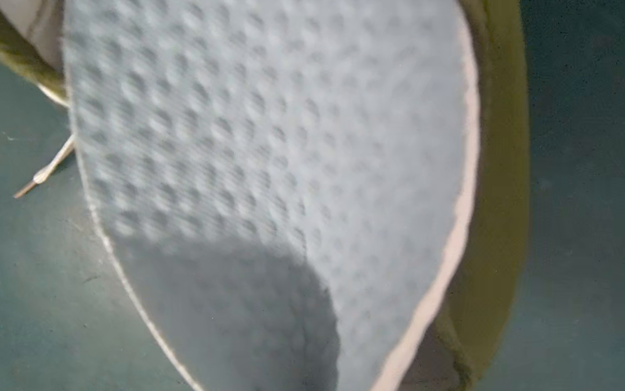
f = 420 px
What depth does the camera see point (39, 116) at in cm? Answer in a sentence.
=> Point (39, 116) has a depth from the camera of 18.8 cm.
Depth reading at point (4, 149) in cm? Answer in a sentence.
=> Measured from the camera, point (4, 149) is 19.5 cm away.
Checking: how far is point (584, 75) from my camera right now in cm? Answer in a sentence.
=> The range from the camera to point (584, 75) is 15.5 cm.
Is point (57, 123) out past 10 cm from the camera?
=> Yes
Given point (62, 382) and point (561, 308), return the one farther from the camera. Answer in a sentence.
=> Of the pair point (62, 382) and point (561, 308), the one farther out is point (62, 382).
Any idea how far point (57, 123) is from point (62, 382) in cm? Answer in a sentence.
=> The 3D distance between point (57, 123) and point (62, 382) comes to 13.3 cm.
